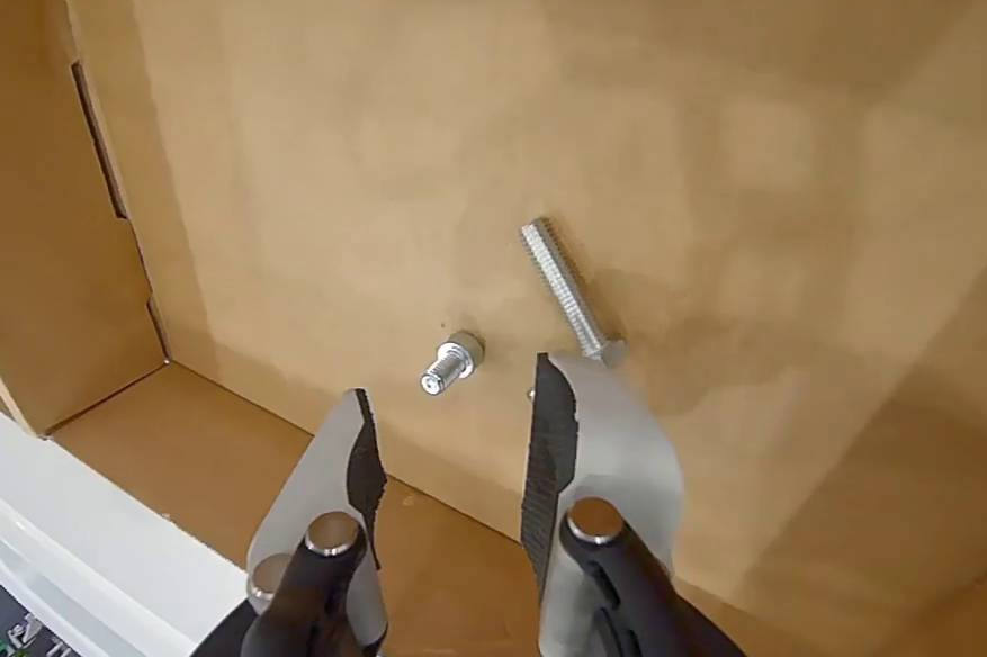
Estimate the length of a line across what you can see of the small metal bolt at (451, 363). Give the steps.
Real size ~ 2.1 cm
Opposite edges: (425, 391), (477, 338)
Size in the image = sqrt((477 - 425)**2 + (391 - 338)**2) = 74 px
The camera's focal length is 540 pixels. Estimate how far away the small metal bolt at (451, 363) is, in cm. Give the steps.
Distance from the camera = focal length * real size / size in the image = 540 * 2.1 / 74 = 15.3 cm
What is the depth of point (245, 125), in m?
0.157
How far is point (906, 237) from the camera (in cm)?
9.4
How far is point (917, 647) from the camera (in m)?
0.134
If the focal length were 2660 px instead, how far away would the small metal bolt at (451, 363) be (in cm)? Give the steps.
Distance from the camera = focal length * real size / size in the image = 2660 * 2.1 / 74 = 75.5 cm
